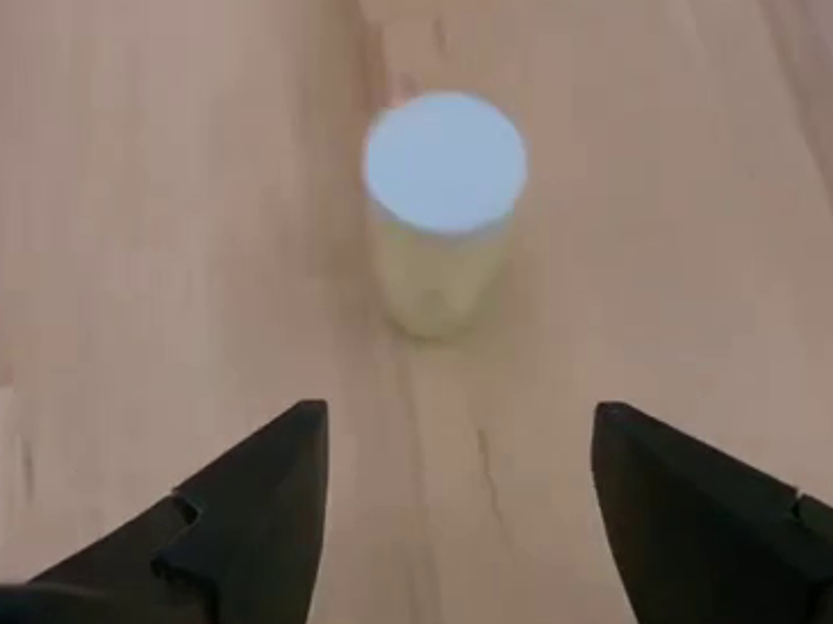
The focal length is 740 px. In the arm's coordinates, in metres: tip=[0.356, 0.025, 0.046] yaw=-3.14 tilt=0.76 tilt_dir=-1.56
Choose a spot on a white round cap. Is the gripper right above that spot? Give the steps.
White round cap: at (442, 146)
Spot straight below the gripper: (452, 490)
Gap right in the image ≈ -0.004 m
Gap up in the image ≈ 0.048 m
Image right, in the arm's axes = (cos(yaw), sin(yaw)) = (cos(-3.14), sin(-3.14)) = (-1.000, -0.002)
Image up, in the arm's axes = (-sin(yaw), cos(yaw)) = (0.002, -1.000)
Move = gap right × image right + gap up × image up = -0.004 × (-1.000, -0.002) + 0.048 × (0.002, -1.000) = (0.004, -0.048) m
Target = tip + move = (0.356, 0.025) + (0.004, -0.048) = (0.360, -0.023) m
Distance to move = √(0.004² + (-0.048)²) = 0.048 m
Lined up (within 0.02 m)? 0.048 ≥ 0.02, so no
